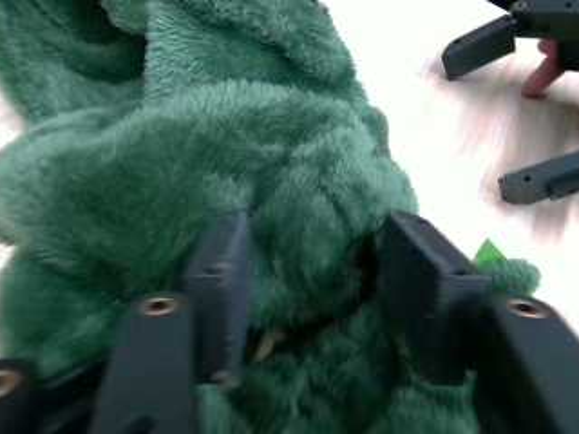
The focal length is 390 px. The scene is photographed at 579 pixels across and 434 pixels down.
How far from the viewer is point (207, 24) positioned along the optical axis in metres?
0.11

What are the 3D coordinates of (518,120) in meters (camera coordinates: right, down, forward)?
(0.143, -0.060, 0.246)

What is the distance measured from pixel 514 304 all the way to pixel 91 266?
0.09 metres

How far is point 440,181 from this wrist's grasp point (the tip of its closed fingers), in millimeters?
116

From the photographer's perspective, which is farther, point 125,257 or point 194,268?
point 125,257

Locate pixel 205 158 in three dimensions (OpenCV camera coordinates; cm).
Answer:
(-2.4, -1.7, 11.2)

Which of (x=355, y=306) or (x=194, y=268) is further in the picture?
(x=355, y=306)

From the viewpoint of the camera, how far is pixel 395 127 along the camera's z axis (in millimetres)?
216

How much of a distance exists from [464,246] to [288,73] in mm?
119

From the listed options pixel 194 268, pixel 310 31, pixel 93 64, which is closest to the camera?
pixel 194 268

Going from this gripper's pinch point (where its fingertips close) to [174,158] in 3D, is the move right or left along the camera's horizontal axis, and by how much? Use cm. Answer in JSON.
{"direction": "left", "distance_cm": 4.0}

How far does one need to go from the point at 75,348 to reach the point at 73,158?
44 millimetres

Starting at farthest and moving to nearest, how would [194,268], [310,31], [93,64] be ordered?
1. [93,64]
2. [310,31]
3. [194,268]

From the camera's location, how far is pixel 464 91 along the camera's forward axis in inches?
9.79

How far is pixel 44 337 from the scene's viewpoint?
0.294ft

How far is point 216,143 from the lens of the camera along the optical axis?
0.363 feet

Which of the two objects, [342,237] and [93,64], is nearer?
[342,237]

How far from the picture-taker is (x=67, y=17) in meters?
0.15

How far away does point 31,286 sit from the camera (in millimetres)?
91

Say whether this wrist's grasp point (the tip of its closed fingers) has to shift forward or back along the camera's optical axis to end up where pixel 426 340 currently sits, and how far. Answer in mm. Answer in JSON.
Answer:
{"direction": "back", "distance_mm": 39}

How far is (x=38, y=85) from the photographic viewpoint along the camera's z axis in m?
0.15

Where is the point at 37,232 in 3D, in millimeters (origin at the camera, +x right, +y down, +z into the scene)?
(-58, 4, 88)

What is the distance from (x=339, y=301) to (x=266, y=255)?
23 millimetres

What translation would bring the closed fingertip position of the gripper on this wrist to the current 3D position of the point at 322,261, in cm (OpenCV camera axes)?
(0.1, 0.4, -1.3)

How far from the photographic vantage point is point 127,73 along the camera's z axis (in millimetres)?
169
